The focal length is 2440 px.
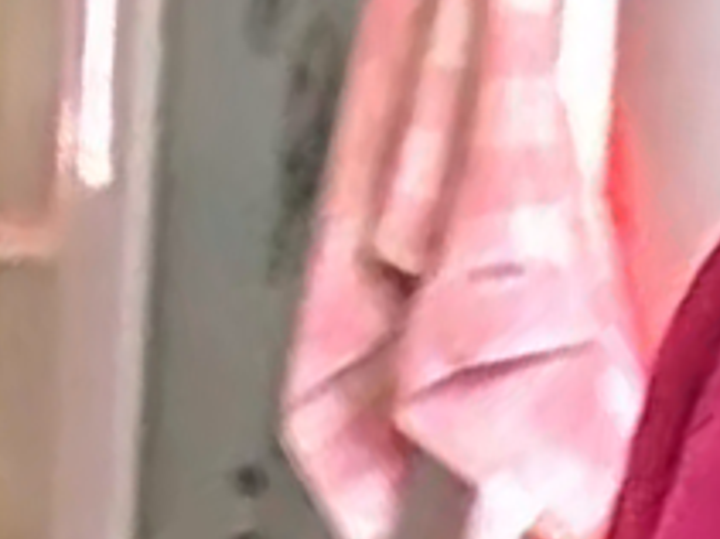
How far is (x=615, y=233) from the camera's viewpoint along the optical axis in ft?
4.972

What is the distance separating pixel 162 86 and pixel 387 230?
1.651ft

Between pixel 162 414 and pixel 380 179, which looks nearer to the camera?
pixel 380 179

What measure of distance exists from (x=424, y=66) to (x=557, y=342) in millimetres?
189

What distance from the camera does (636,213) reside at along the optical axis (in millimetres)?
1535

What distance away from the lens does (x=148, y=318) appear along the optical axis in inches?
77.90

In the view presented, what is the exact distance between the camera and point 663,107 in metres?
1.552

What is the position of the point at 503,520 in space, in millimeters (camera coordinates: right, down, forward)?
(87, 152, 1495)

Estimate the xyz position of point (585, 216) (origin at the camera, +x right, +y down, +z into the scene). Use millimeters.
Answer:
(135, -31, 1498)

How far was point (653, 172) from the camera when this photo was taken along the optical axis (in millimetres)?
1544

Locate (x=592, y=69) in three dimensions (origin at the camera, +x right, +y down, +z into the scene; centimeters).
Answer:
(14.1, -12.2, 153.1)

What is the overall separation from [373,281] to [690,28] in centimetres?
25.0

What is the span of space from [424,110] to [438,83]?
1.8 cm

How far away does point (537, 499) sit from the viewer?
148.8 cm

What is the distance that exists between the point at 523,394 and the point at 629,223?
132mm

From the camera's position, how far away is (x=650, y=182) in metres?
1.542

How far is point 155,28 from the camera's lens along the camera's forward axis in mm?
1944

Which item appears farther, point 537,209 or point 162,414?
point 162,414

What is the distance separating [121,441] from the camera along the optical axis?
1.985m

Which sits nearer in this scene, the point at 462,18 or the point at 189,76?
the point at 462,18

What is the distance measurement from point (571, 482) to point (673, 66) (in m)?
0.271
